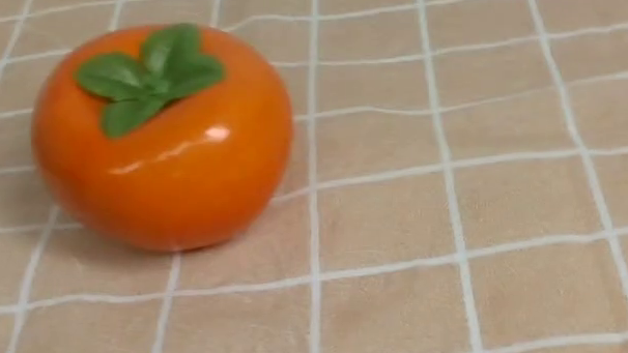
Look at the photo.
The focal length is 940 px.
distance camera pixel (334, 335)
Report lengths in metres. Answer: approx. 0.284 m
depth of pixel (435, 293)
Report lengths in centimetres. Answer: approx. 28.9 cm
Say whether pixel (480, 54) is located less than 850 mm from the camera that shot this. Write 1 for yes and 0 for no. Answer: 1
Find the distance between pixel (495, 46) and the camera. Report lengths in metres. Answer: approx. 0.379 m
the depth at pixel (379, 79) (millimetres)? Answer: approx. 378 mm
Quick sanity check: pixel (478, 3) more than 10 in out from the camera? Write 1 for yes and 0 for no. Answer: 1
